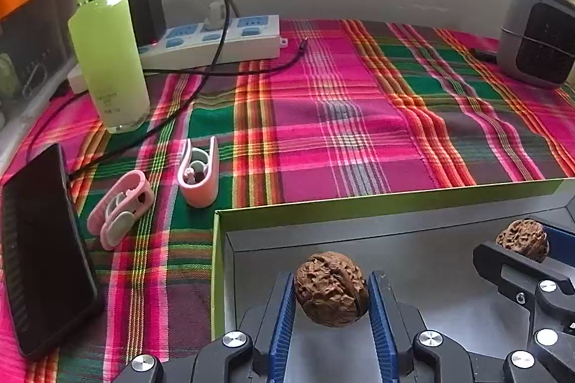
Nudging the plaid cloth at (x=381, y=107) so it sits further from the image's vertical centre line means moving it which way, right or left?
Right
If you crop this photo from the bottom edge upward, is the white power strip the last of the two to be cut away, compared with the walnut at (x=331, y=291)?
Yes
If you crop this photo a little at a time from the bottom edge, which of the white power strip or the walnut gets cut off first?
The walnut
